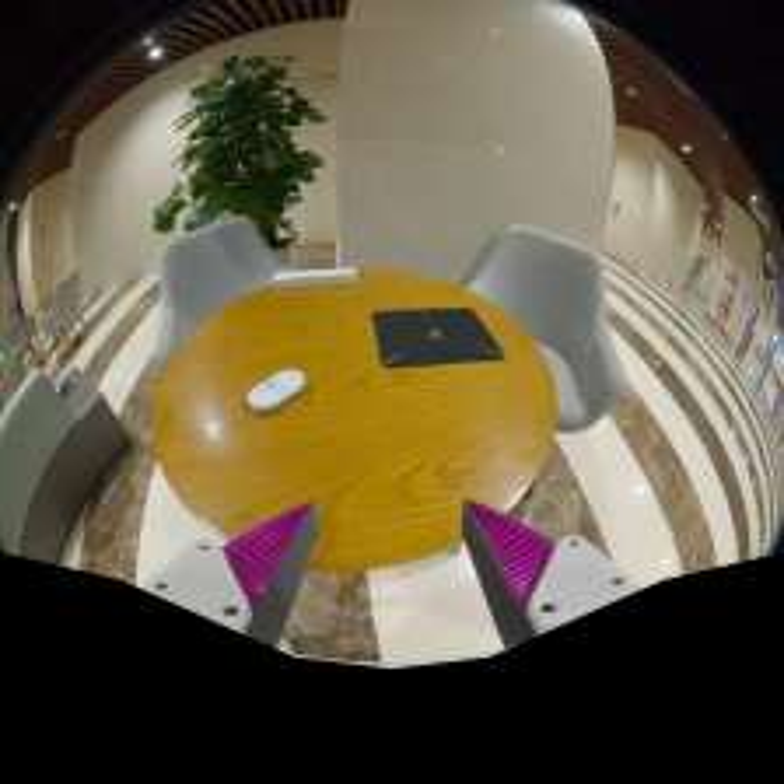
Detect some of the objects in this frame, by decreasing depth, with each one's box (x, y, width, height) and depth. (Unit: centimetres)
- gray chair: [469, 224, 157, 206], 111.6 cm
- gray chair: [154, 217, 133, 154], 110.4 cm
- white rectangular box: [270, 270, 87, 17], 77.4 cm
- black mouse pad: [371, 308, 133, 60], 61.5 cm
- white computer mouse: [248, 371, 56, 42], 47.0 cm

